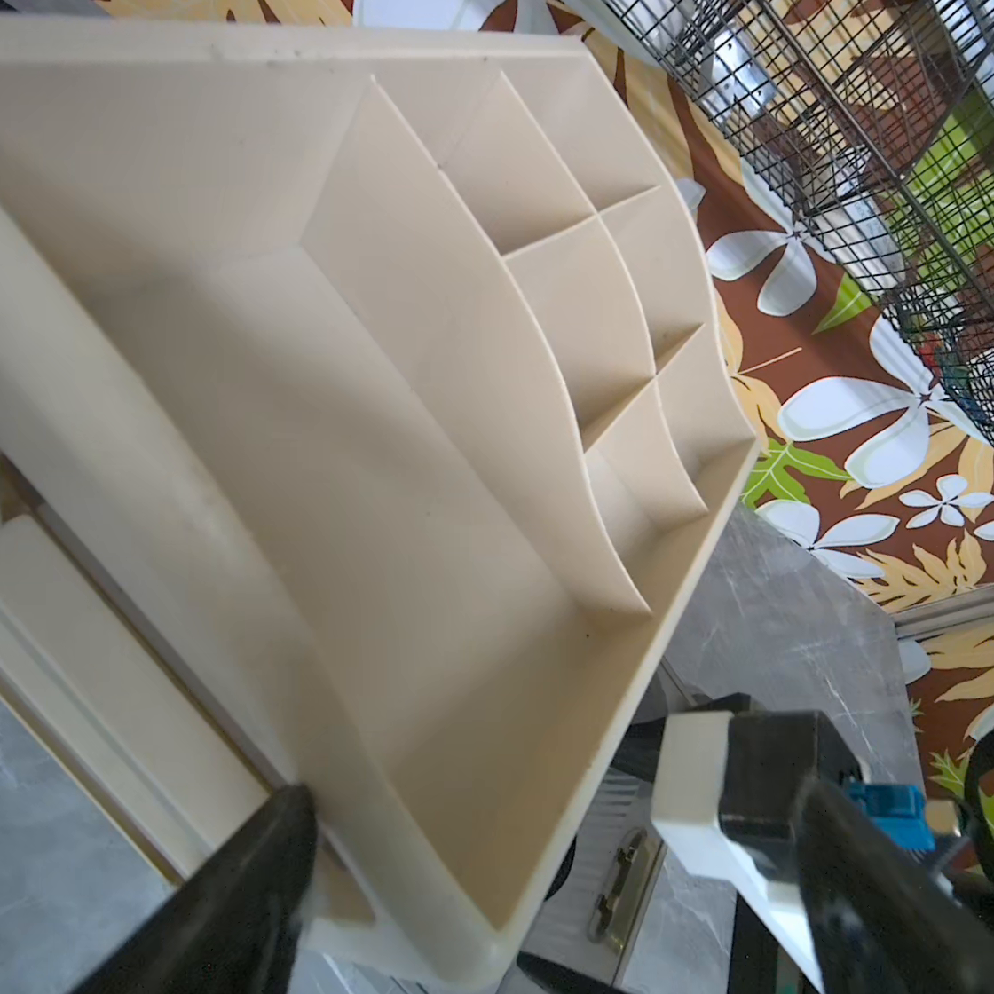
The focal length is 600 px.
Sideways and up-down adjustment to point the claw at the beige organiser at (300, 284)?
Jog 7.4 cm to the left and 5.8 cm up.
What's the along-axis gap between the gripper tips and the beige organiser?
11.8 cm or so.
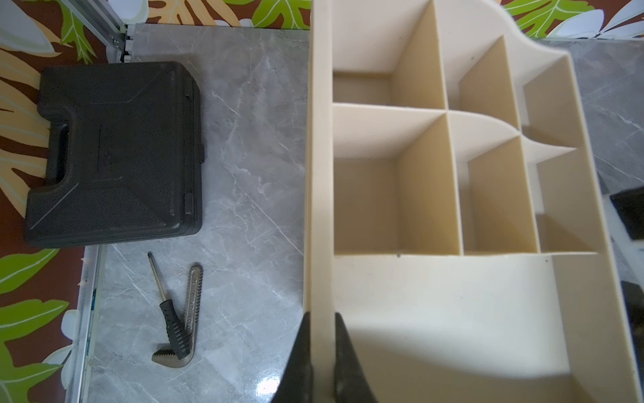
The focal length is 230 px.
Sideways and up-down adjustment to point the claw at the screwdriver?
Jog 18.8 cm to the left and 19.7 cm down.
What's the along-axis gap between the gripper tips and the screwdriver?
12.9 cm or so.
